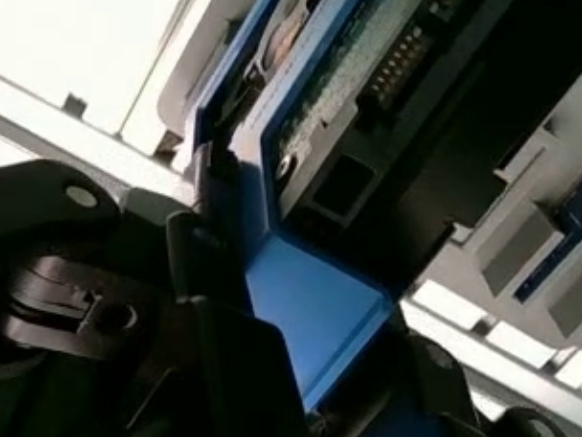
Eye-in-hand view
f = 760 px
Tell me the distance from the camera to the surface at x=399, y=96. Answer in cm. Seen from the camera, the surface at x=399, y=96 lies at a depth of 12.1 centimeters.
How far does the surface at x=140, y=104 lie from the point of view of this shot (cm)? The camera is separated from the surface at x=140, y=104 by 29.9 centimeters.
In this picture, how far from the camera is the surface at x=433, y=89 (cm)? Seen from the camera, the surface at x=433, y=89 lies at a depth of 11.7 centimeters.
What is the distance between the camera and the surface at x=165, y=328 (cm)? The photo places the surface at x=165, y=328 at a depth of 9.9 centimeters.
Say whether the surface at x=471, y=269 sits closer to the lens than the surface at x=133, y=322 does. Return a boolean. False
